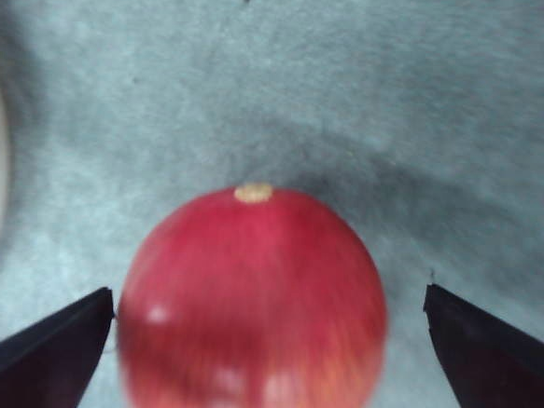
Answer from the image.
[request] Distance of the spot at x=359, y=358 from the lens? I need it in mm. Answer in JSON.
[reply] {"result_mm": 99}
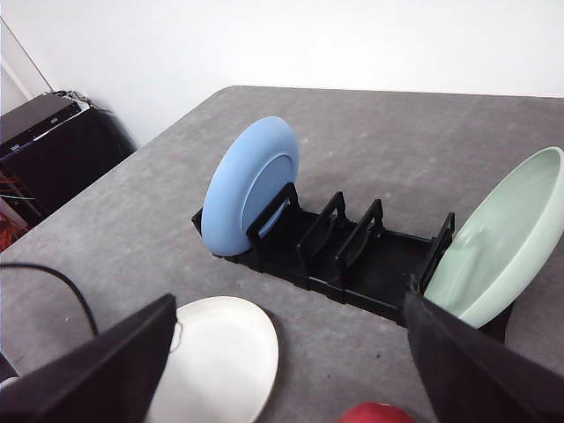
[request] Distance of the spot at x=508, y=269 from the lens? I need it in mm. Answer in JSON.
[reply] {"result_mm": 277}
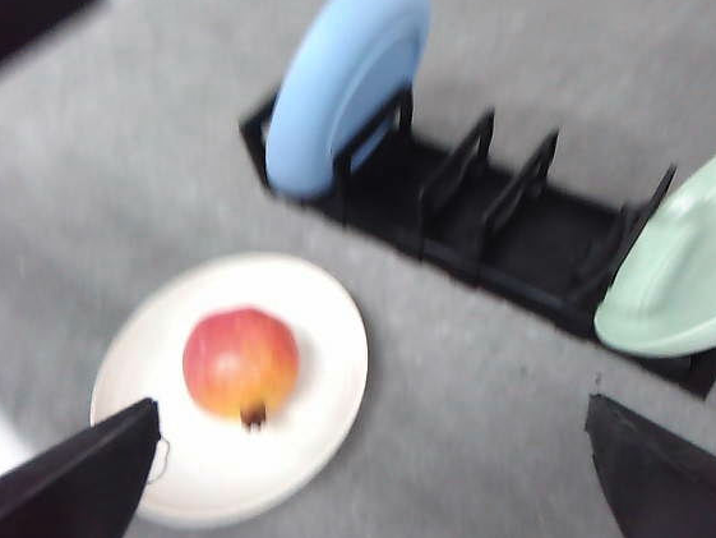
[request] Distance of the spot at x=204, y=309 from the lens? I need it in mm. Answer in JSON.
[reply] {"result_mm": 473}
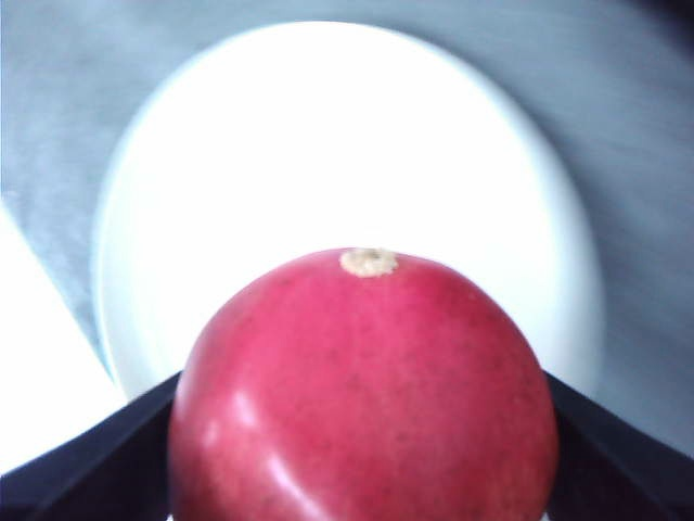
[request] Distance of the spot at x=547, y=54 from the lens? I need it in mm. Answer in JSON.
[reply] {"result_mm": 181}
